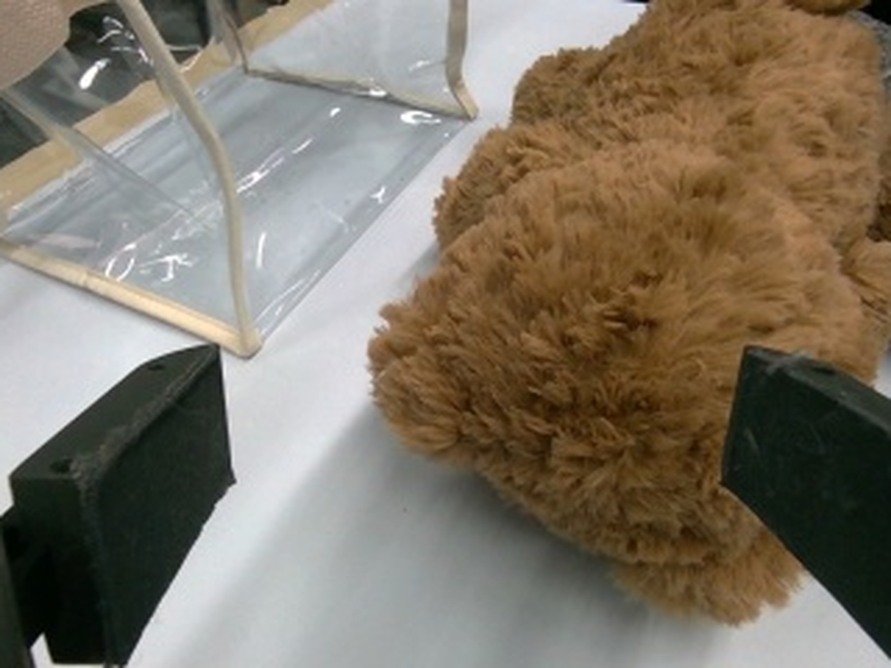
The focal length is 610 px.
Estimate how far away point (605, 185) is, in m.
0.17
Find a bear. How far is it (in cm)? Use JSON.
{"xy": [652, 279], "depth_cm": 14.9}
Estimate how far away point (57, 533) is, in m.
0.06
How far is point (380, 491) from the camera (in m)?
0.24
